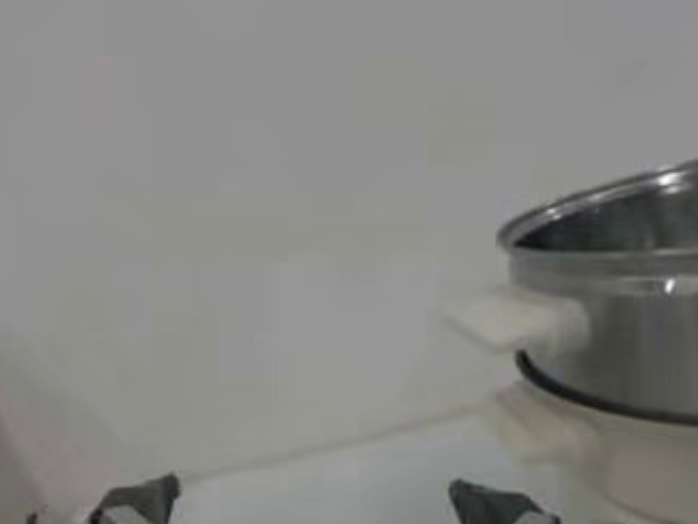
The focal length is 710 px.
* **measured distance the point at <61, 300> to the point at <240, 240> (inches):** 7.5
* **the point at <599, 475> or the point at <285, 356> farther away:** point at <285, 356>
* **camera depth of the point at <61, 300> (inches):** 27.1
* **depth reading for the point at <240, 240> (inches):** 27.3
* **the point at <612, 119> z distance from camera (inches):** 27.7
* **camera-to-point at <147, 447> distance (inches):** 28.2
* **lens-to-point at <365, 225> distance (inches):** 27.6
